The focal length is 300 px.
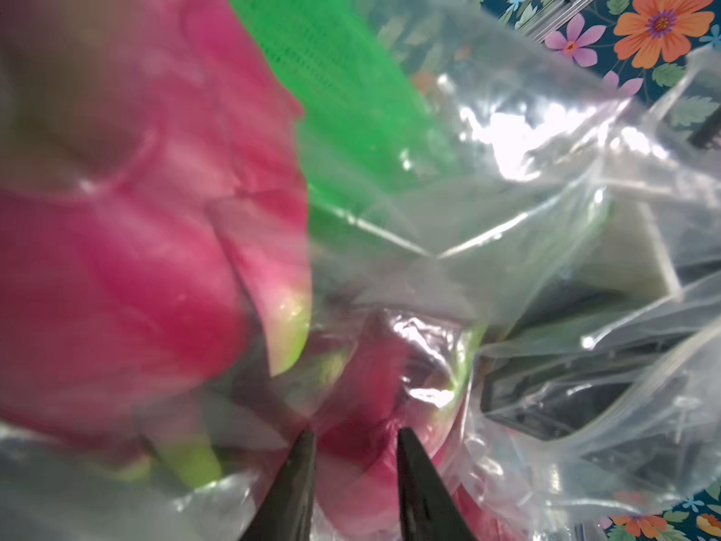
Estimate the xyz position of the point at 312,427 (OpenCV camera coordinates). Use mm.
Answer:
(-19, 58, 119)

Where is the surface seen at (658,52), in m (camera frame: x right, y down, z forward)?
(0.517, -0.354, 0.522)

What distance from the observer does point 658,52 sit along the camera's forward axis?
522 millimetres

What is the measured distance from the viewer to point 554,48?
600mm

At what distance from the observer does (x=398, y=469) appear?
3.47 inches

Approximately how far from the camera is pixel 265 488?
0.129 m

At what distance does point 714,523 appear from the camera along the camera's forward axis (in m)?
0.541

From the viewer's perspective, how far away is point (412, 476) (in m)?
0.073

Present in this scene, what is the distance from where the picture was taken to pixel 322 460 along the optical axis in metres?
0.112

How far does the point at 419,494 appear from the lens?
68 mm

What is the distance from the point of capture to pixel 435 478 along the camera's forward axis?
7.1cm
